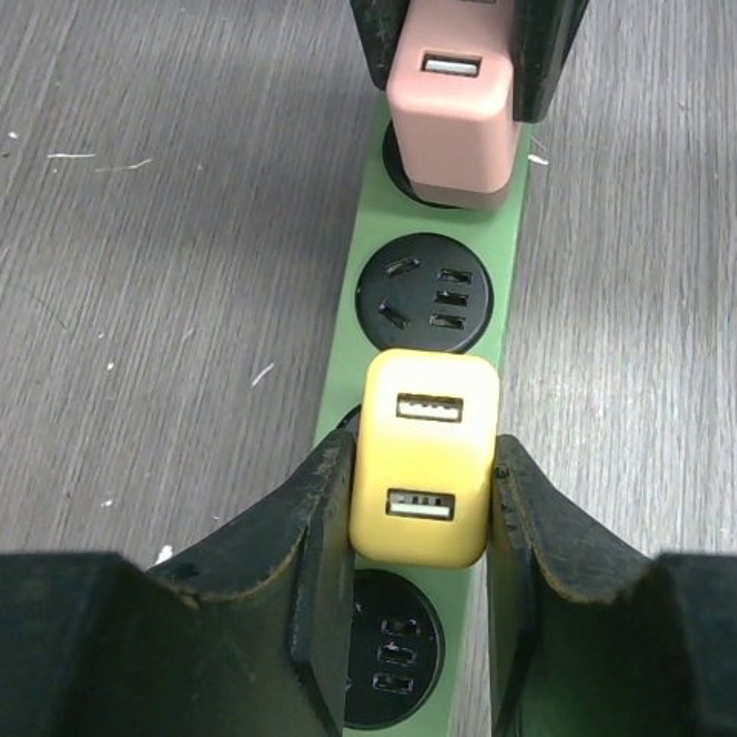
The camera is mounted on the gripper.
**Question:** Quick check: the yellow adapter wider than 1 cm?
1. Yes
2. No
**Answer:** 1. Yes

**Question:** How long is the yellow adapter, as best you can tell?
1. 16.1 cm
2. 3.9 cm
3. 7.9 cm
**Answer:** 2. 3.9 cm

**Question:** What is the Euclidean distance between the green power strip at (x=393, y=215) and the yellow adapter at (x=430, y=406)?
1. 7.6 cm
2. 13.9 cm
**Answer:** 1. 7.6 cm

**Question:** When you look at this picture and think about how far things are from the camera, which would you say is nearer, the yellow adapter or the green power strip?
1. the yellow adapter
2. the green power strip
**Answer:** 1. the yellow adapter

